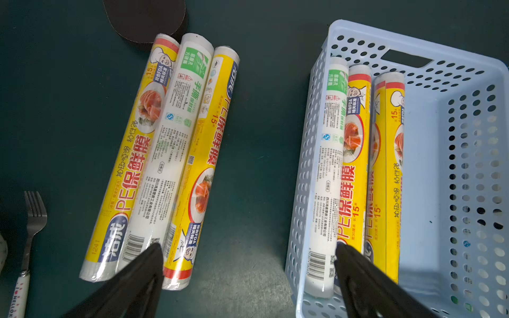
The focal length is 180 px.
Where does the basket @ [455, 214] sit, left or right, with respect to the gripper?
right
What's the approach-axis offset to the basket @ [455, 214] from the fingertips?
13.5 cm
